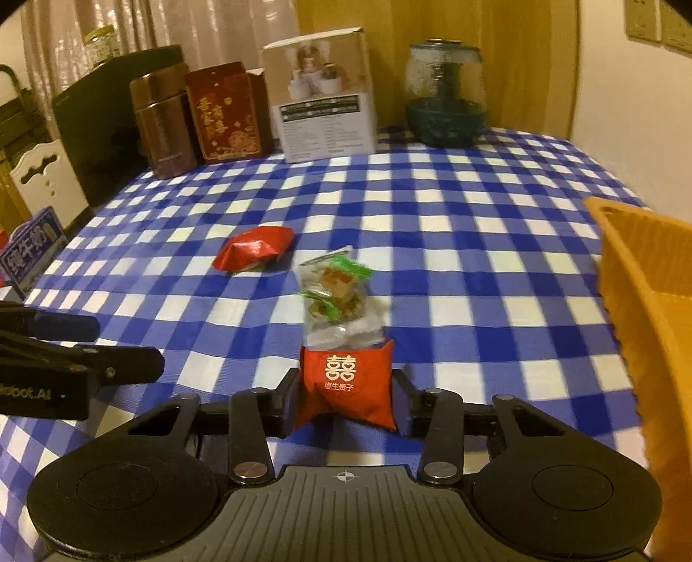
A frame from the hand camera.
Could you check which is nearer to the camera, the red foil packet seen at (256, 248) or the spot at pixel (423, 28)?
The red foil packet seen at (256, 248)
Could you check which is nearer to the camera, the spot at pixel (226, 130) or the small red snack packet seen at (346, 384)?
The small red snack packet seen at (346, 384)
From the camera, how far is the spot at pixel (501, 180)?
About 343 millimetres
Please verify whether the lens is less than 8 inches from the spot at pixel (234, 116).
No
